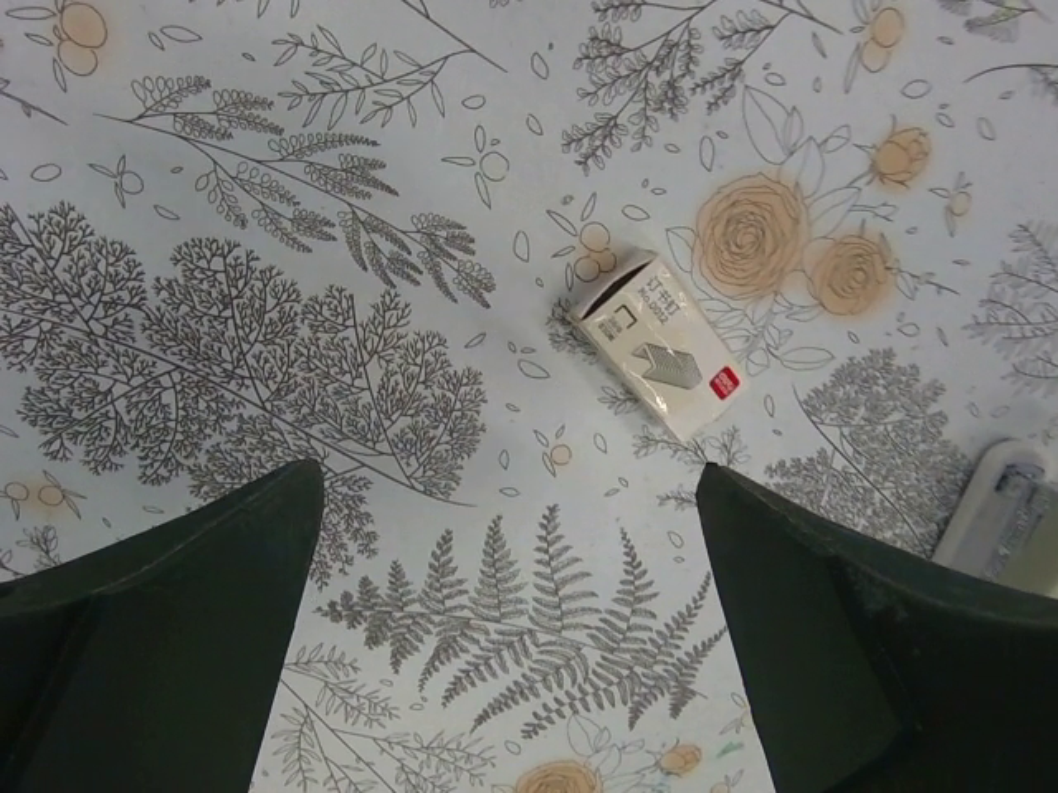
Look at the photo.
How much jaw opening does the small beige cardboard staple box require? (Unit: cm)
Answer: 3.0 cm.
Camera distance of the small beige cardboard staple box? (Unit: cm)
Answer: 18.9 cm.
